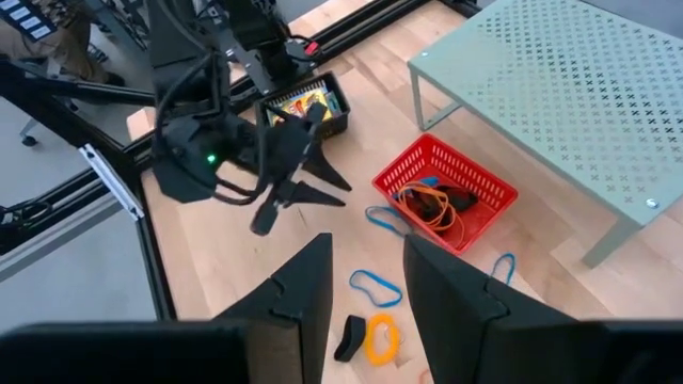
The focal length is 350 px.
Less than 900 millimeters between the lens and the surface at x=141, y=200? Write 1 for yes and 0 for no.
1
Can you tell how far the surface at x=386, y=316 is from the camera?
The surface at x=386, y=316 lies at roughly 436 millimeters from the camera.
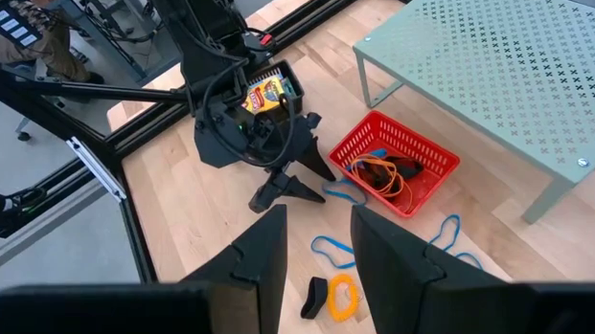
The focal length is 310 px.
Less than 250 millimeters between the lens and the surface at x=214, y=126? Write 1 for yes and 0 for no.
0
Can you tell how far the surface at x=179, y=236 is from the camera?
The surface at x=179, y=236 lies at roughly 544 millimeters from the camera.
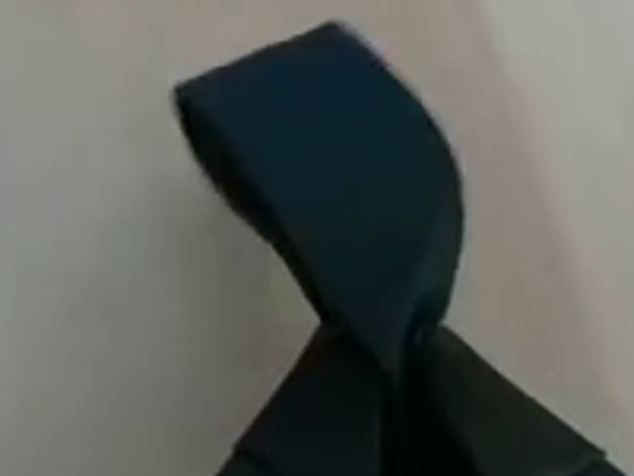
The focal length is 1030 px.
Less than 80 millimeters between the lens and the surface at x=622, y=239? Write 1 for yes and 0 for no.
0
Can you tell how far the surface at x=185, y=90 is from the camera?
The surface at x=185, y=90 lies at roughly 106 millimeters from the camera.
